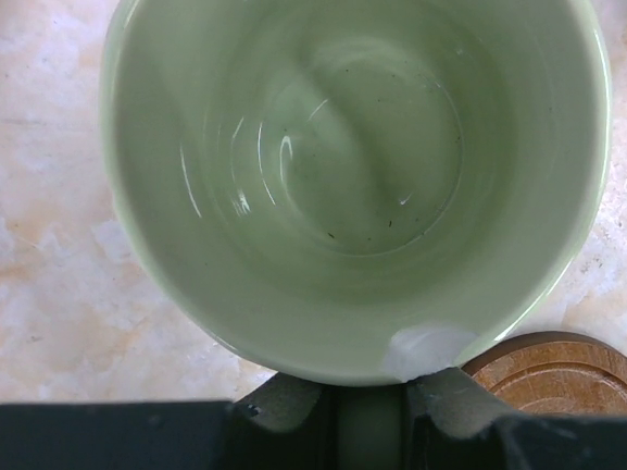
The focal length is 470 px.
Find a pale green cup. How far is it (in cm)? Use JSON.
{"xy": [356, 141], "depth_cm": 14.4}
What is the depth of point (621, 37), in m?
0.18
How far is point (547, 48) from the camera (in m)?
0.09
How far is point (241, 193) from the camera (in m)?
0.12
